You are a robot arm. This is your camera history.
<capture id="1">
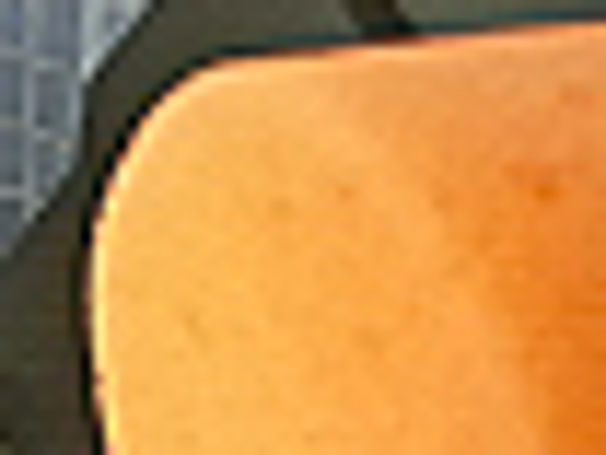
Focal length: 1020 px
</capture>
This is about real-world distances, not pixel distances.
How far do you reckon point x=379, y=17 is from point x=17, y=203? about 0.549 m
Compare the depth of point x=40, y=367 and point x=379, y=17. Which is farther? point x=40, y=367
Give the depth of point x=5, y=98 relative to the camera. about 0.775 m
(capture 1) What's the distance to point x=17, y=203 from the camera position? about 0.794 m
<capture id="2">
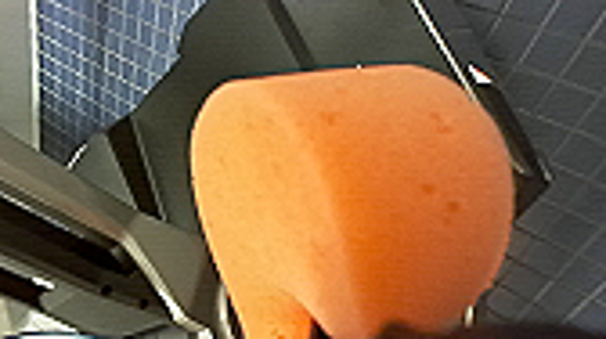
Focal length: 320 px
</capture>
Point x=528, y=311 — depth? about 0.470 m
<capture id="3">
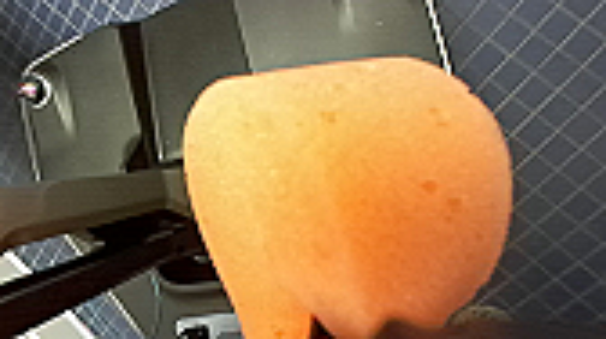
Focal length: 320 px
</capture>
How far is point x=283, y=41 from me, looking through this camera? about 0.403 m
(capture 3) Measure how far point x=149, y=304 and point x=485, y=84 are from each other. about 0.695 m
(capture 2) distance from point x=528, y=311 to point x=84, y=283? about 0.575 m
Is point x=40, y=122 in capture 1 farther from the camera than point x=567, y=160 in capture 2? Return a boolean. true
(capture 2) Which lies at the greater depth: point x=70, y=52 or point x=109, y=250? point x=70, y=52
